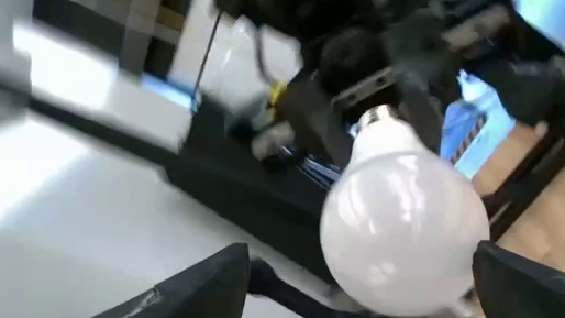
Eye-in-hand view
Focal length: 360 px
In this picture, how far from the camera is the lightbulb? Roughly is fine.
11 cm.

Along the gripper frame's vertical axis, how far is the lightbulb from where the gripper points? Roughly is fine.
1 cm up.

